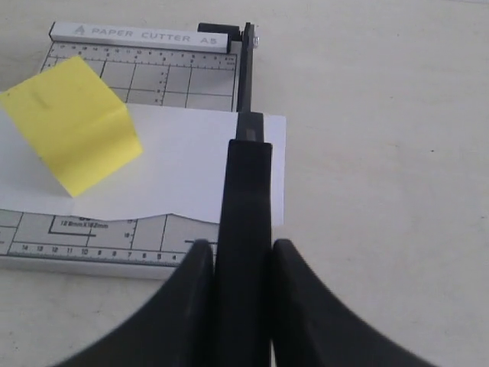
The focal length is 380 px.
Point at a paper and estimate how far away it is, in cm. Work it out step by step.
Pixel: (73, 121)
Edge pixels: (34, 150), (113, 92)
Apparent size = √((113 - 34)² + (150 - 92)²) = 98 px
Actual size ≈ 6.0 cm
Depth = focal length · actual size / apparent size = 380 · 6.0 / 98 = 23.3 cm
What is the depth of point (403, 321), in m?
0.28
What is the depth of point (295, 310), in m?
0.08
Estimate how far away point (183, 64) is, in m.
0.34
